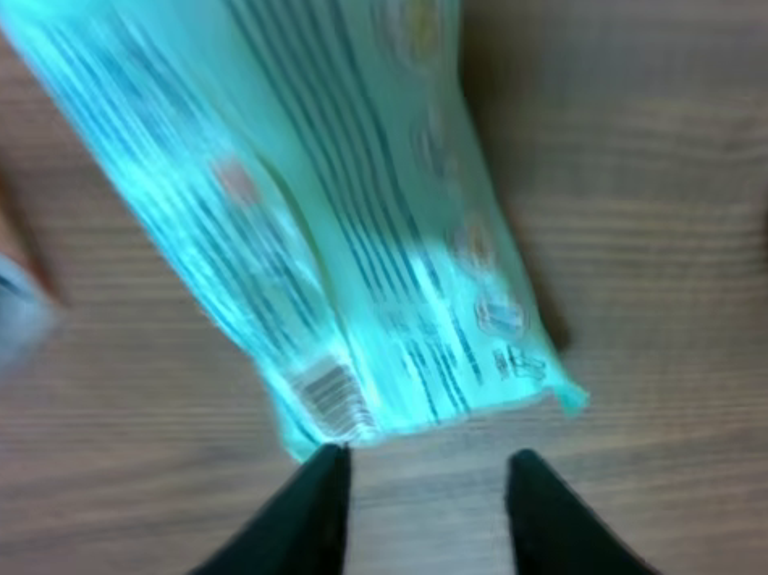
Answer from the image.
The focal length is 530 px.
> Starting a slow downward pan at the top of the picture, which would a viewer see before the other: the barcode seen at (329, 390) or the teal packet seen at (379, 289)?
the teal packet
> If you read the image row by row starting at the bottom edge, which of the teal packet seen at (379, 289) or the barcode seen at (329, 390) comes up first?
the barcode
